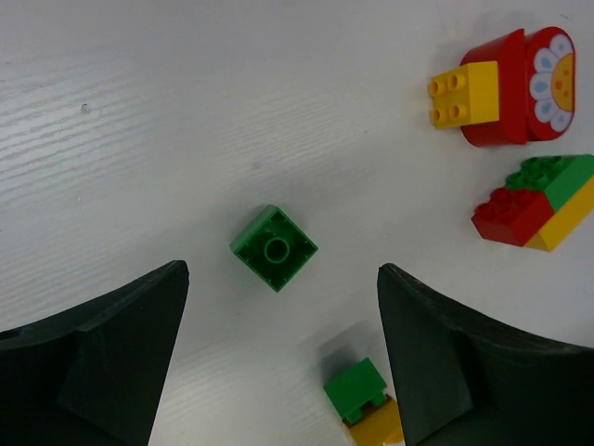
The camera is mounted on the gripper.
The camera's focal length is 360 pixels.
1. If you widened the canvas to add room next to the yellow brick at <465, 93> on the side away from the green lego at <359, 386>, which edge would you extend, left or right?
right
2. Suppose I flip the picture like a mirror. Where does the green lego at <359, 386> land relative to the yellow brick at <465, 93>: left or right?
right
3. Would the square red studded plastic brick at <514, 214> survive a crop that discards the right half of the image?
no
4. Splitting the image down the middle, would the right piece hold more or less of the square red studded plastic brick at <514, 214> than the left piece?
more
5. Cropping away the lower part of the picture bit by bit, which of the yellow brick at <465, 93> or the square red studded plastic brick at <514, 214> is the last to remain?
the yellow brick
